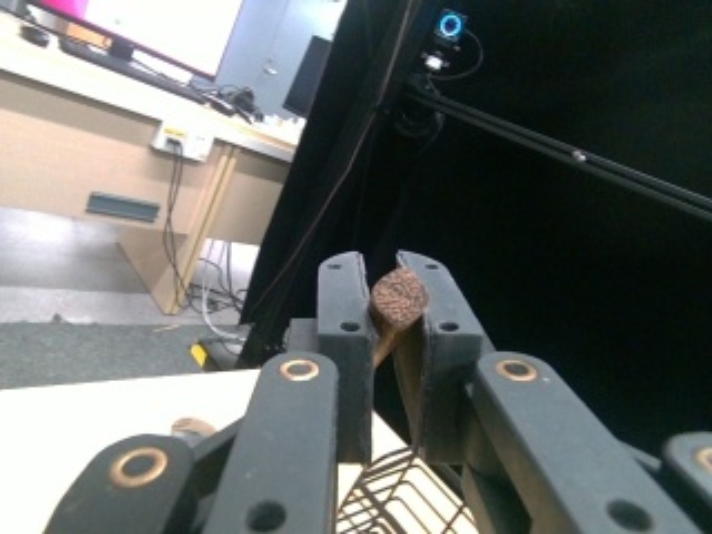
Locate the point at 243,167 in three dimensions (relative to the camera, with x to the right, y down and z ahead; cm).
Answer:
(-39.1, -34.4, 165.7)

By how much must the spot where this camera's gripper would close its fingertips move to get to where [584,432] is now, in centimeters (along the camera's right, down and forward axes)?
(2.4, 1.3, -5.4)

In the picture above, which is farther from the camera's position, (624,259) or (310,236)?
(310,236)

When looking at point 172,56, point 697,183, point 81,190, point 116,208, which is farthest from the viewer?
point 172,56

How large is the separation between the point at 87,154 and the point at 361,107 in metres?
0.796

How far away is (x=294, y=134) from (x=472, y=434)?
1945 mm

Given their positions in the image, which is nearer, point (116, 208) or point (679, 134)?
point (679, 134)

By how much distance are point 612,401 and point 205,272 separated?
1.572m

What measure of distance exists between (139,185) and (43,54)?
16.48 inches

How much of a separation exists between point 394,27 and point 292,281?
817mm

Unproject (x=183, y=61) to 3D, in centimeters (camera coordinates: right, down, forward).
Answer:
(-62.5, -74.6, 170.9)

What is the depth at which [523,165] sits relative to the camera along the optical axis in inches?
51.99

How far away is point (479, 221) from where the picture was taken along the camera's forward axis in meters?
1.405

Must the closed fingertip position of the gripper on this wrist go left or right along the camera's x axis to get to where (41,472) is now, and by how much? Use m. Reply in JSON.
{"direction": "left", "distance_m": 0.235}

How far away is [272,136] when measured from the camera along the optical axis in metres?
1.660

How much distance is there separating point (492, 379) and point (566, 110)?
52.81 inches

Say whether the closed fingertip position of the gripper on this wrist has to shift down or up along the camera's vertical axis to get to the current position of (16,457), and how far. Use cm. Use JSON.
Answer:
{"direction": "down", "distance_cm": 13.3}

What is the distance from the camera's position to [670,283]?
3.564 ft

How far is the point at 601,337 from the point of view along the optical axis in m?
1.166

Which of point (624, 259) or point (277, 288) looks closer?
point (624, 259)

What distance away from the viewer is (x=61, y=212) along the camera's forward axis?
134.4 cm

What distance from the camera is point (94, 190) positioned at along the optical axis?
137.2cm

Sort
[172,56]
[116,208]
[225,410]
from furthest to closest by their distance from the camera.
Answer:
1. [172,56]
2. [116,208]
3. [225,410]

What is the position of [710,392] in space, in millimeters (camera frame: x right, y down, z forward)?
(728, 259, 1024)

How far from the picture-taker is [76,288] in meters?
1.649

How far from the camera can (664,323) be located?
3.573ft

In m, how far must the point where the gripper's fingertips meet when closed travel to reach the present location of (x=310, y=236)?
1.431
